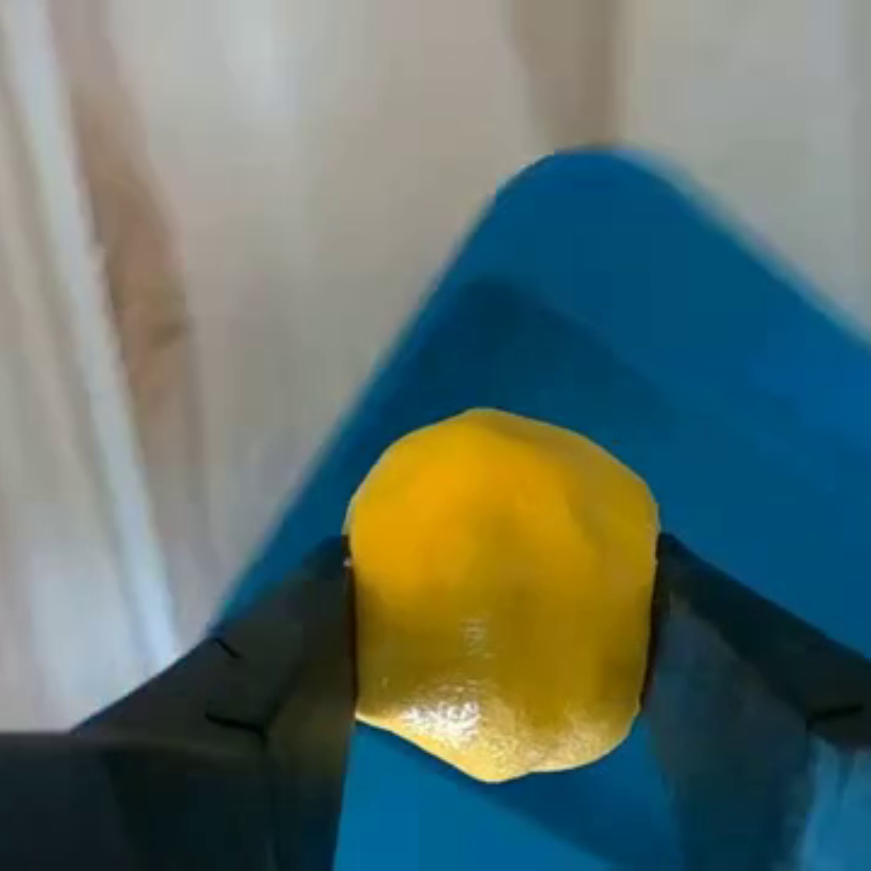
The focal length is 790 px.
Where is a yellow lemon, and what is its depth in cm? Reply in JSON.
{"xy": [502, 528], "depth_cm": 9.2}
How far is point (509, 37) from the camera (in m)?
0.172
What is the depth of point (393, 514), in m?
0.096
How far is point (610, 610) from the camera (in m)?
0.092
